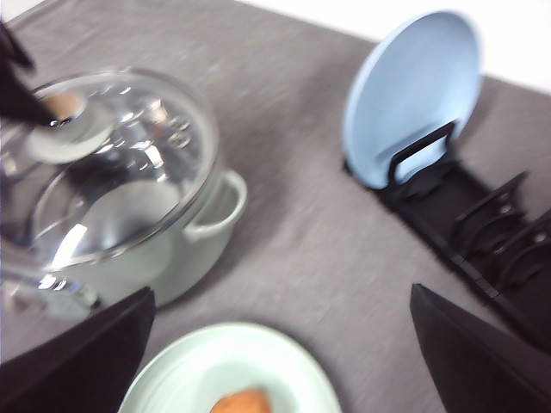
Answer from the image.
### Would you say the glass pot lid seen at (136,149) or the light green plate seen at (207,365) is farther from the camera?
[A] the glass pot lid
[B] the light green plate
A

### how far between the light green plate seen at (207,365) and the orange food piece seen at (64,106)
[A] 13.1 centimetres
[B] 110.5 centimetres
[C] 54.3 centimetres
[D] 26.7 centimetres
D

